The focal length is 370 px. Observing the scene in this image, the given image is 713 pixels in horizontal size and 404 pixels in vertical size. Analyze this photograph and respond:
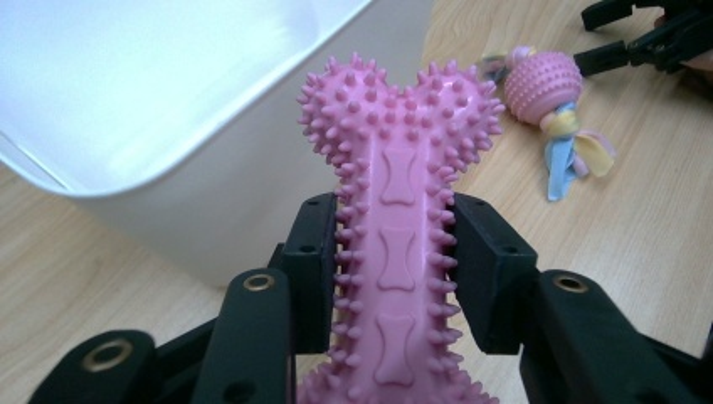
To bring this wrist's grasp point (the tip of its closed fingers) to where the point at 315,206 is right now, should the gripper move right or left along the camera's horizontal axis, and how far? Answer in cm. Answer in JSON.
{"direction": "left", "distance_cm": 2.0}

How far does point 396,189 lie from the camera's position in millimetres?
81

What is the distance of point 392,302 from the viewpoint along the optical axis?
7.4cm

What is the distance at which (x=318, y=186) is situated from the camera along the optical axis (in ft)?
0.808

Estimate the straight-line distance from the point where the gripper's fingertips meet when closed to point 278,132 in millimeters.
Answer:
80

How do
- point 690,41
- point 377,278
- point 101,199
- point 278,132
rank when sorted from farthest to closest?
point 690,41, point 278,132, point 101,199, point 377,278

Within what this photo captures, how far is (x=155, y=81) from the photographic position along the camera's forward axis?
294 mm

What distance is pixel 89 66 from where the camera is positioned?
9.81 inches

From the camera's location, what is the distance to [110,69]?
0.858 ft

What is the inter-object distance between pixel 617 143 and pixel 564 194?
8.1 centimetres

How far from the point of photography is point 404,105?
0.088 m

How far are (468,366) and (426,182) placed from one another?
19.2cm

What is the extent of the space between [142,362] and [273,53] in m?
0.344

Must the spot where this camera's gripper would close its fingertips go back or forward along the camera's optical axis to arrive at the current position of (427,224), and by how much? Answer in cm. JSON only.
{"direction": "back", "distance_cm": 3.4}

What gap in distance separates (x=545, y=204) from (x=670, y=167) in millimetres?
119

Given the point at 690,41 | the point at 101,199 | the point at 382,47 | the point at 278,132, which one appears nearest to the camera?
the point at 101,199

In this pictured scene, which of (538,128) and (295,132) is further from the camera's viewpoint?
(538,128)

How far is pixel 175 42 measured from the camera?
0.959ft

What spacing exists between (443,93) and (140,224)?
122mm

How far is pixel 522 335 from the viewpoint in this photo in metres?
0.074

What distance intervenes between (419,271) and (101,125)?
0.295m

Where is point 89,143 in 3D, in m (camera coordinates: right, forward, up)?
(-0.199, 0.270, 0.044)

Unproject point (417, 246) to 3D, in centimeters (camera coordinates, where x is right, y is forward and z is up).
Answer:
(1.3, 7.8, -0.9)

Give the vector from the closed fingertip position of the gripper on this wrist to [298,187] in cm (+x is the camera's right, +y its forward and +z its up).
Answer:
(-4.5, 10.8, 1.6)

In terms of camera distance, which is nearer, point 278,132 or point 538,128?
point 278,132

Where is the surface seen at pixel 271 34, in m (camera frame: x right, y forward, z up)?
(-0.082, 0.352, 0.162)
